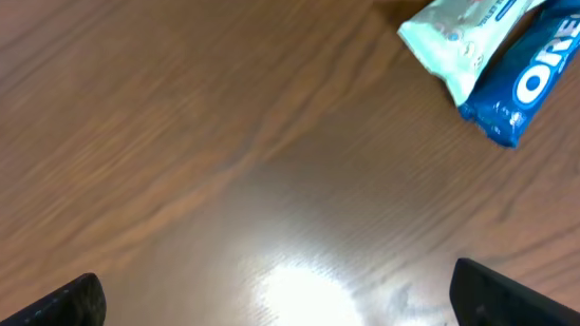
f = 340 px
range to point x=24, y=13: 30.6cm
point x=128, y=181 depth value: 32.6cm
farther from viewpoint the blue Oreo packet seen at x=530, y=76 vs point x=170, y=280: point x=170, y=280
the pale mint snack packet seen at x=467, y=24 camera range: 27.7cm
